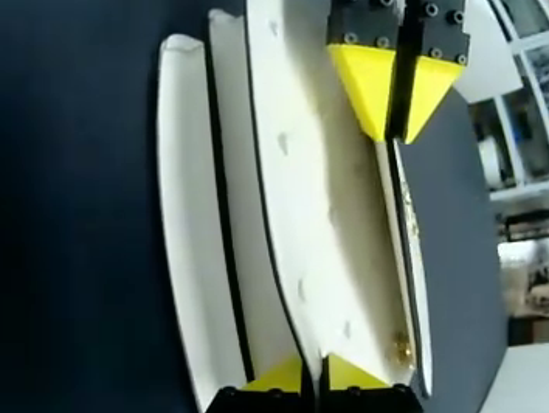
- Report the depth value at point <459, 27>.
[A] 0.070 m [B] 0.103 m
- B
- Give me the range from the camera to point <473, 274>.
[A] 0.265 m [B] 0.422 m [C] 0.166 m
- B
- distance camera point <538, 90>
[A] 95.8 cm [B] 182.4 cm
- B
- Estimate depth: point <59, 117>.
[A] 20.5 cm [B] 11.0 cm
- B
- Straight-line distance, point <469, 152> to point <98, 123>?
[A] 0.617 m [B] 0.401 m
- A
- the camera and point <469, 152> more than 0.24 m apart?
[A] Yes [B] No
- A
